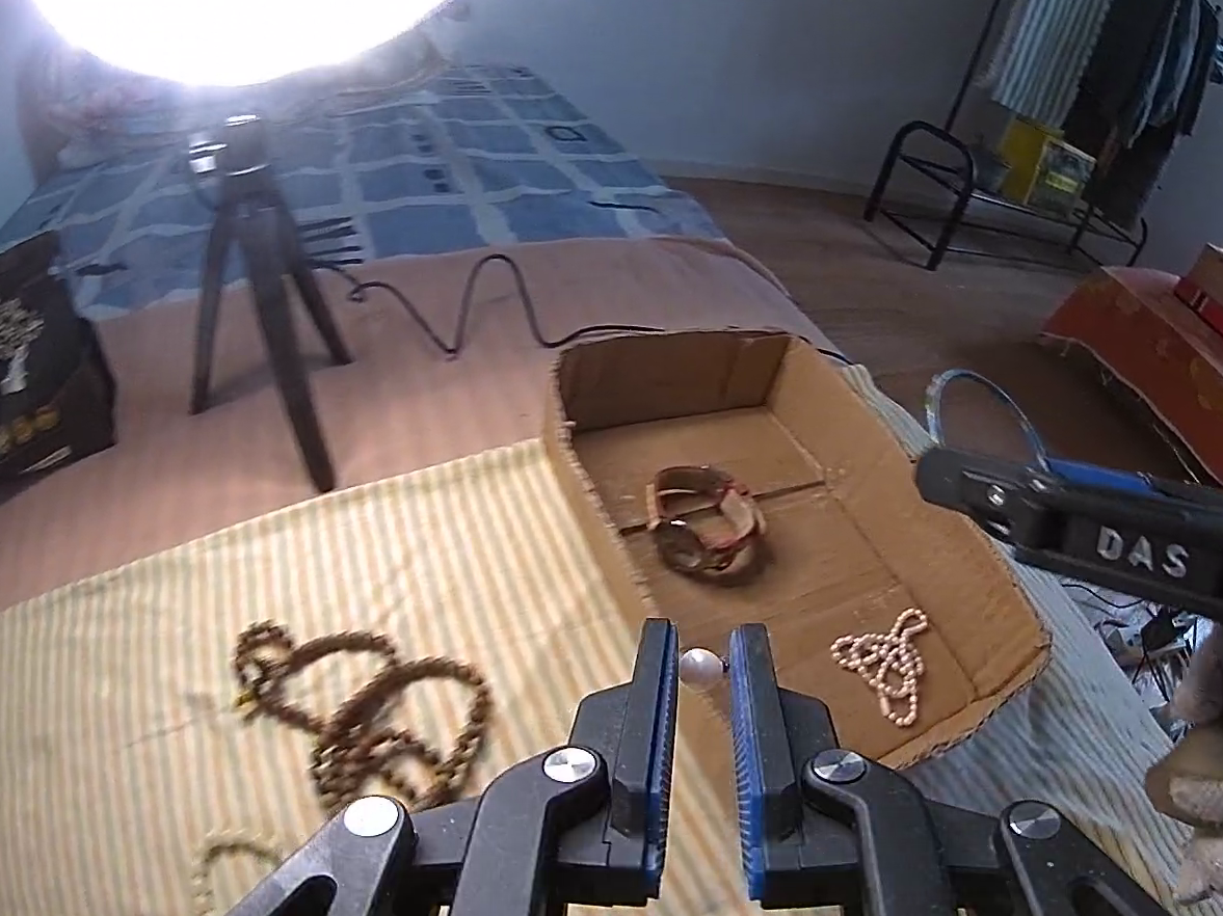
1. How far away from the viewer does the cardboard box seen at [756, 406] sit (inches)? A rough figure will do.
The camera is 17 in from the cardboard box seen at [756, 406].
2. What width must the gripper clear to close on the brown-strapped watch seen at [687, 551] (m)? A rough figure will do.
About 0.06 m across.
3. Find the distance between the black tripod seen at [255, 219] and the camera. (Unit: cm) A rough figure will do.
It's 24 cm away.
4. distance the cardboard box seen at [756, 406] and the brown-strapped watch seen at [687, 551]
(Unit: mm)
Roughly 153 mm in a straight line.
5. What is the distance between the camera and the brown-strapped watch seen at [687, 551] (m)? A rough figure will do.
0.31 m from the camera.
